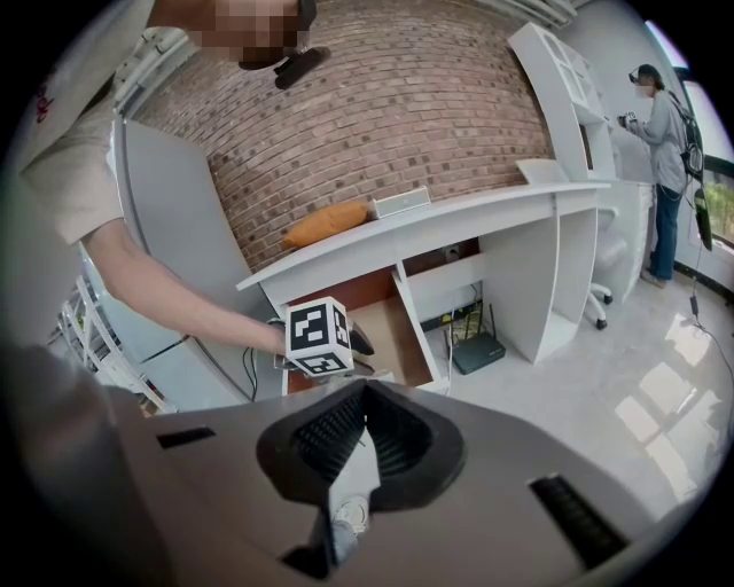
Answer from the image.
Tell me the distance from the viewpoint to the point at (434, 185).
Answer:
30.6 in
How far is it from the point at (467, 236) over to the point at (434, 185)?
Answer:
24.0 in
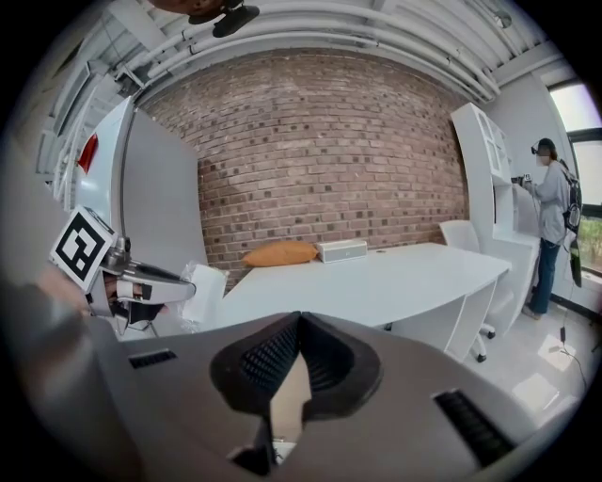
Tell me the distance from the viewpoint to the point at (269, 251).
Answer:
27.0 in
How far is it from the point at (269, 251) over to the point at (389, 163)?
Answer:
37.1 in
